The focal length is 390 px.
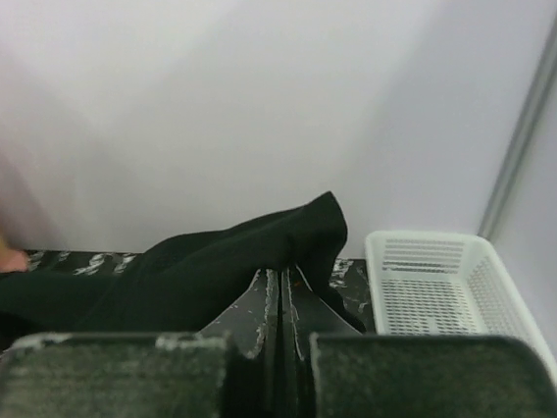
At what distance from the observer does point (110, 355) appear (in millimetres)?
33

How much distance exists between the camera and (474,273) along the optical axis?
0.803m

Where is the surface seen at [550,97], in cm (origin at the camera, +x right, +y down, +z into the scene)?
(44.6, -18.2, 62.0)

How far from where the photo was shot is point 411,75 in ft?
2.131

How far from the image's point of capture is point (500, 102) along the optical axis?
2.183ft

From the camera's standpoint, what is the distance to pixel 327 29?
0.619 meters

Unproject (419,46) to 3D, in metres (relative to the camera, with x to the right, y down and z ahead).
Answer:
(0.228, -0.263, 0.622)

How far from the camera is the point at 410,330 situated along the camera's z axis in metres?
0.735

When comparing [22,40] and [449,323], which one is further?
[449,323]

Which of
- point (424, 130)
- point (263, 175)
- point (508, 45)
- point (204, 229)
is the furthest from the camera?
point (204, 229)

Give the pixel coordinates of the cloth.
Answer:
(213, 263)

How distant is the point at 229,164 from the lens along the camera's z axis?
30.85 inches

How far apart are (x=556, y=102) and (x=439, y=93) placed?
6.97 inches

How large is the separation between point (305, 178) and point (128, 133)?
0.360 meters

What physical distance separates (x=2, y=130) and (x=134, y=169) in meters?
0.266

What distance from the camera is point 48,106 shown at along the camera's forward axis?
28.88 inches

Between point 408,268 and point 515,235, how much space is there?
0.737 ft

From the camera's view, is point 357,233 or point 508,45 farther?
point 357,233
